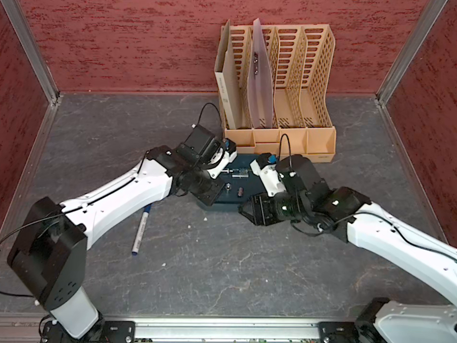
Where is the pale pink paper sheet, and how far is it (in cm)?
(259, 77), 117.1 cm
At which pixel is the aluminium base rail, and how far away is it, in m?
(155, 339), 0.764 m
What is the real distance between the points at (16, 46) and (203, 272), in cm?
85.2
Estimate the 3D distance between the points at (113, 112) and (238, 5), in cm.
54.0
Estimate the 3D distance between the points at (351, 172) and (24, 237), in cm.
88.6
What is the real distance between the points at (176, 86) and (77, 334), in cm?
82.7
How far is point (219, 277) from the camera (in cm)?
84.6
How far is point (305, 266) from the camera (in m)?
0.860
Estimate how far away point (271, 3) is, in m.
0.986
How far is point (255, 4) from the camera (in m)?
0.992
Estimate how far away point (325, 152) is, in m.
1.064
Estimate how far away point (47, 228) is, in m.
0.487
